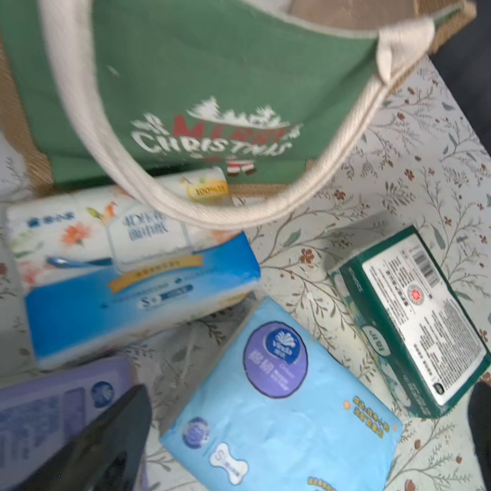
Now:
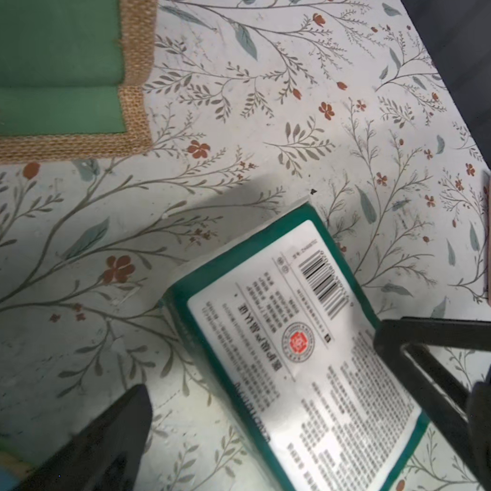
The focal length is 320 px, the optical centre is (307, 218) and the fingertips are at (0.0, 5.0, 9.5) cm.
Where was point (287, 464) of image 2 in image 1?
[414, 354]
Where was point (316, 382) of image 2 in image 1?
[426, 317]
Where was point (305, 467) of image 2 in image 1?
[423, 358]
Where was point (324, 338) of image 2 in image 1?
[428, 296]
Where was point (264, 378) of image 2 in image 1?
[400, 308]
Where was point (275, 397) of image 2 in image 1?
[406, 319]
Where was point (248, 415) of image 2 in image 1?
[392, 326]
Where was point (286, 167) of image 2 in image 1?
[387, 208]
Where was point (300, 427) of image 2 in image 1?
[419, 337]
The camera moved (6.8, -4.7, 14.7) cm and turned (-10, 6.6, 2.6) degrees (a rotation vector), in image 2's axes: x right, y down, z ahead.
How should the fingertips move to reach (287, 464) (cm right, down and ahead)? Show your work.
Match in image 1: (414, 354)
Lens distortion: small
Without the rotation = (414, 354) rotated by (10, -6.6, -2.6) degrees = (374, 285)
Parallax in y = 285 − 464 = -179 px
Pixels from centre = 285 − 218 = 67 px
Depth = (focal length × move down − pixels from centre × move ahead) / parallax = (320 × (-4.7) − 67 × 14.7) / (-179) = (-1504 − 984.9) / (-179) = -2488.9 / (-179) = 13.9 cm
Right of the camera ≈ -0.9 cm
Down from the camera ≈ 10.0 cm
Offset = (right, down, depth) − fingertips = (-0.9, 10.0, 13.9) − (0.0, 5.0, 9.5) = (-0.9, 5.0, 4.4) cm
Would closing now pinch that exact spot? no
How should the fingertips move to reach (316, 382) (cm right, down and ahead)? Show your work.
Match in image 1: (426, 317)
Lens distortion: small
Without the rotation = (426, 317) rotated by (10, -6.6, -2.6) degrees = (385, 252)
Parallax in y = 252 − 382 = -130 px
Pixels from centre = 252 − 218 = 34 px
Depth = (focal length × move down − pixels from centre × move ahead) / parallax = (320 × (-4.7) − 34 × 14.7) / (-130) = (-1504 − 499.8) / (-130) = -2003.8 / (-130) = 15.4 cm
Right of the camera ≈ 0.4 cm
Down from the camera ≈ 7.4 cm
Offset = (right, down, depth) − fingertips = (0.4, 7.4, 15.4) − (0.0, 5.0, 9.5) = (0.4, 2.4, 5.9) cm
Would closing now pinch that exact spot? no
